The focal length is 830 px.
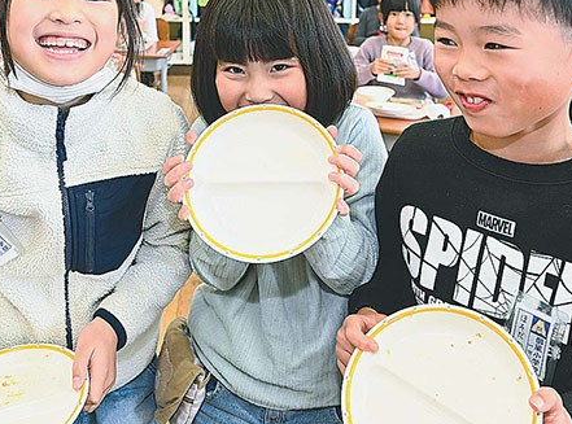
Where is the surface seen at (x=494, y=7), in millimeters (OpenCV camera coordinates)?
(258, -253, 1026)

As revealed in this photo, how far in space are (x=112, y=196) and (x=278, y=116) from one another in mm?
306

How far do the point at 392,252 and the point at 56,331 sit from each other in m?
0.55

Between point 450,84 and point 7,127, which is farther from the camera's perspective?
point 7,127

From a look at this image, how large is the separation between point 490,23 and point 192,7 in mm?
7658

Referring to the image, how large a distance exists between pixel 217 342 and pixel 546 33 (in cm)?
68

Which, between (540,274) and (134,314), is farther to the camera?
(134,314)

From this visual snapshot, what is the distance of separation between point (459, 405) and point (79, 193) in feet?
2.11

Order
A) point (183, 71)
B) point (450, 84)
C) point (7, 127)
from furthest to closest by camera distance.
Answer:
1. point (183, 71)
2. point (7, 127)
3. point (450, 84)

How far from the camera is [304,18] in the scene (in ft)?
4.03

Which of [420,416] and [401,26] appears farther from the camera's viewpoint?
[401,26]

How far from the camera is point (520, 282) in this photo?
112 cm

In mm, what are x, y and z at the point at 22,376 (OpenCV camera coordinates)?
(-404, 253, 1259)

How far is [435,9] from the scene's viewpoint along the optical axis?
1116 millimetres

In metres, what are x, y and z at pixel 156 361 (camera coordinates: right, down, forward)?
(-0.23, 0.27, 1.49)

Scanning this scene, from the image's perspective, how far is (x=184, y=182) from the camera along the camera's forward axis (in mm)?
1189

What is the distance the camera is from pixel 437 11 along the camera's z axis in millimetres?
1098

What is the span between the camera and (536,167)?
111cm

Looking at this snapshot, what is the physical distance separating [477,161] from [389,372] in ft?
1.04

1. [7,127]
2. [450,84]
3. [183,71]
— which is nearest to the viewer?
[450,84]

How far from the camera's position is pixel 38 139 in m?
1.26

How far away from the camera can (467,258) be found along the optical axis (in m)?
1.16

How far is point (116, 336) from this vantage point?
128 cm
